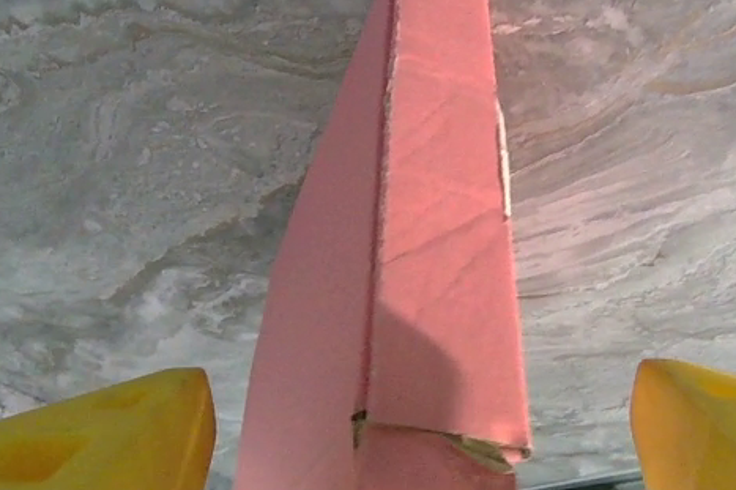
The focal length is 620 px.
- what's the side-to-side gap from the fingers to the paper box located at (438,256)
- 0.3 centimetres right.
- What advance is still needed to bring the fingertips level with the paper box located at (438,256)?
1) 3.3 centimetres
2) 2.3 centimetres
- 2
